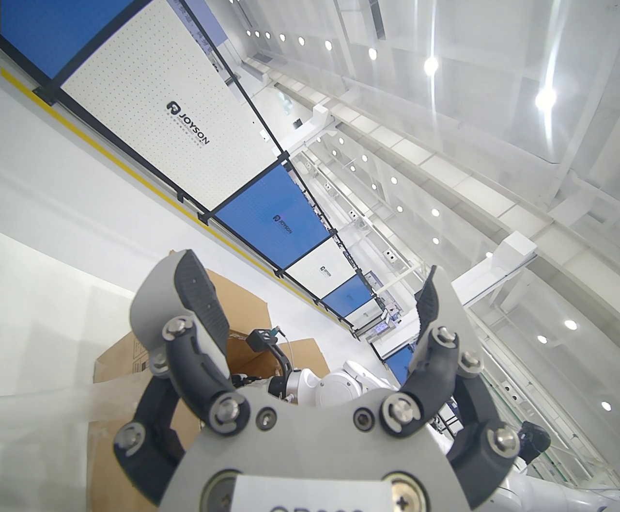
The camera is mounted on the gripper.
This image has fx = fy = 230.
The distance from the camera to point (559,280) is 433.4 cm.
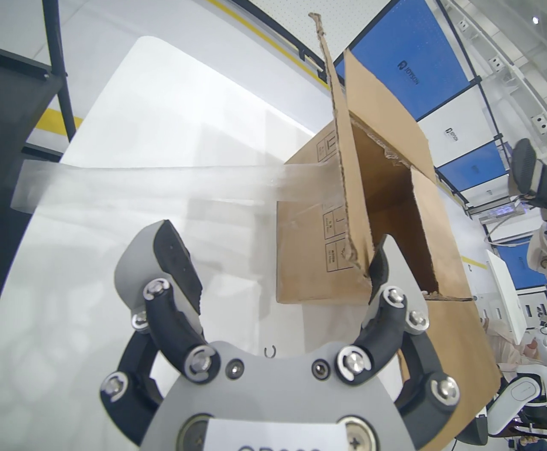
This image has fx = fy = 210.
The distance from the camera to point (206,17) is 139.1 cm.
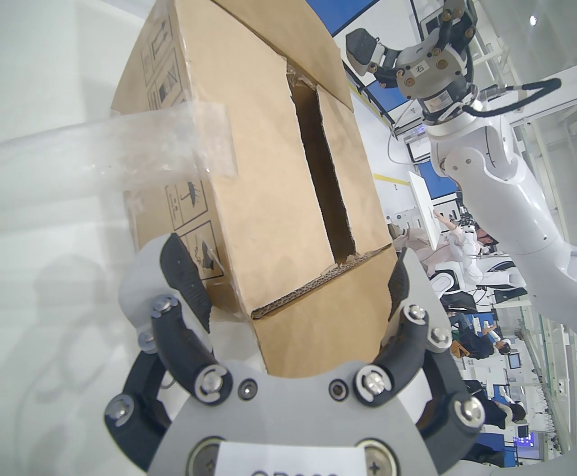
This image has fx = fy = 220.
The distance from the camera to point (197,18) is 13.4 cm.
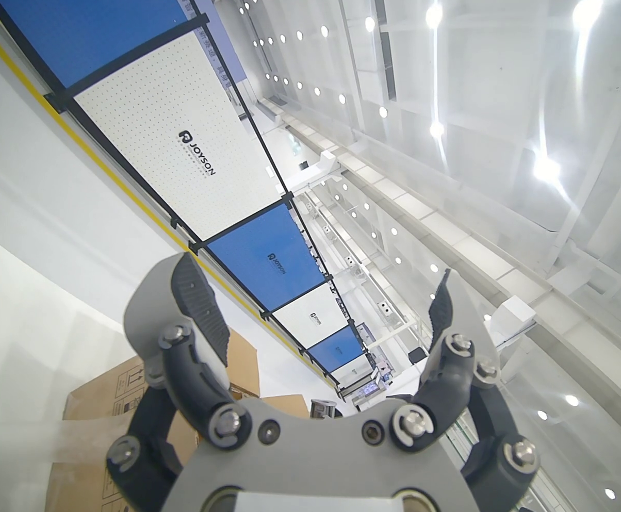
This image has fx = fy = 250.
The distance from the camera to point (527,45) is 323.7 cm.
